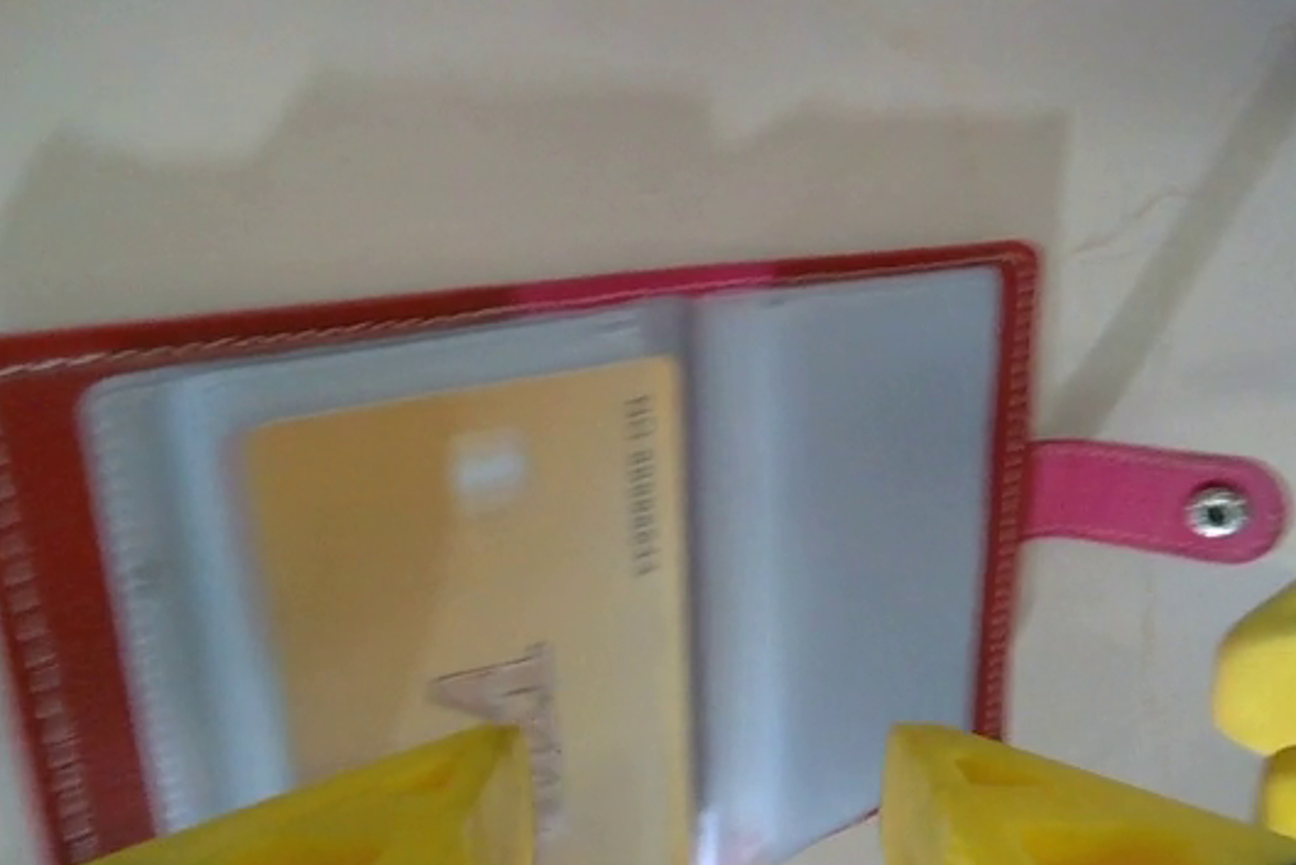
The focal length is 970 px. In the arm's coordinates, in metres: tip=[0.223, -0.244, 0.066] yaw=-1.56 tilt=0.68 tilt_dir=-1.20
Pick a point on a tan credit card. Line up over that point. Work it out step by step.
Tan credit card: pixel (469, 550)
Where the gripper would land: (523, 635)
Gap right in the picture ≈ -0.007 m
Gap up in the picture ≈ 0.014 m
Picture right, in the arm's axes = (cos(yaw), sin(yaw)) = (cos(-1.56), sin(-1.56)) = (0.011, -1.000)
Picture up, in the arm's axes = (-sin(yaw), cos(yaw)) = (1.000, 0.011)
Move = gap right × picture right + gap up × picture up = -0.007 × (0.011, -1.000) + 0.014 × (1.000, 0.011) = (0.014, 0.007) m
Goal = tip + move = (0.223, -0.244) + (0.014, 0.007) = (0.237, -0.237) m
Length of the move = √(0.014² + 0.007²) = 0.016 m
Lined up to begin with (within 0.02 m)? 0.016 < 0.02, so yes
